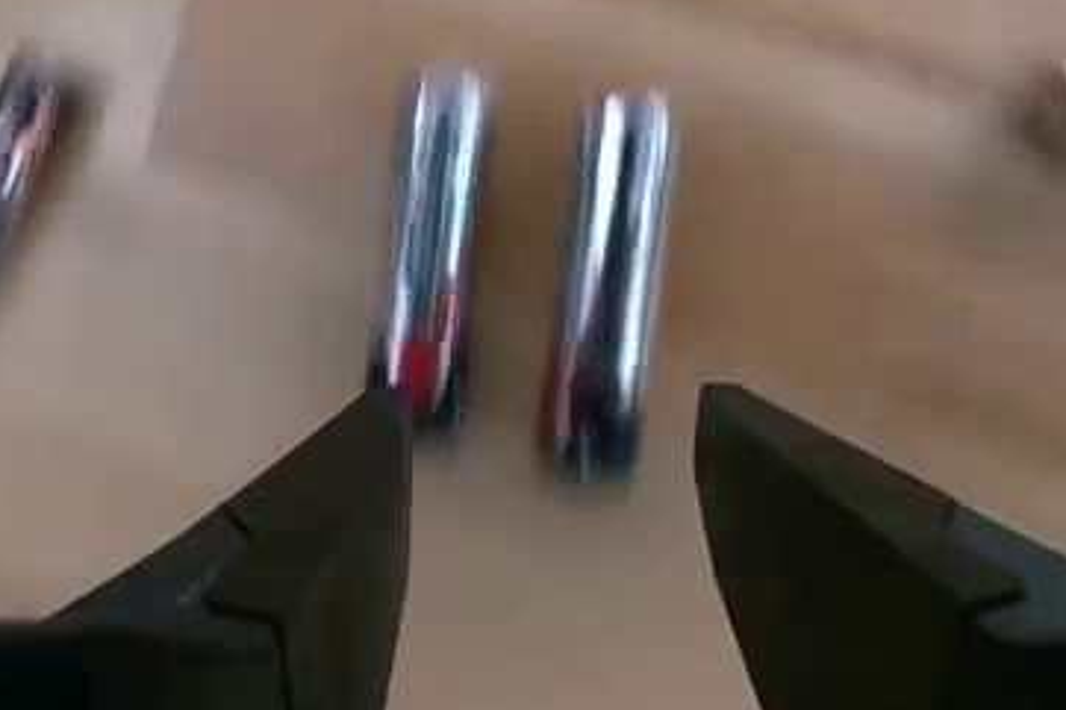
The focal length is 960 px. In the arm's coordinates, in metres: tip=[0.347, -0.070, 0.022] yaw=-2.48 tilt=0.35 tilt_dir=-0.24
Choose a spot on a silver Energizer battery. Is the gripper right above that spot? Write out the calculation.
Silver Energizer battery: pixel (599, 343)
Where the gripper would land: (580, 381)
Gap right in the image ≈ 0.003 m
Gap up in the image ≈ 0.005 m
Image right, in the arm's axes = (cos(yaw), sin(yaw)) = (cos(-2.48), sin(-2.48)) = (-0.789, -0.614)
Image up, in the arm's axes = (-sin(yaw), cos(yaw)) = (0.614, -0.789)
Move = gap right · image right + gap up · image up = 0.003 · (-0.789, -0.614) + 0.005 · (0.614, -0.789) = (0.001, -0.006) m
Goal = tip + move = (0.347, -0.070) + (0.001, -0.006) = (0.348, -0.076) m
Distance to move = √(0.001² + (-0.006)²) = 0.006 m
Lined up (within 0.02 m)? 0.006 < 0.02, so yes
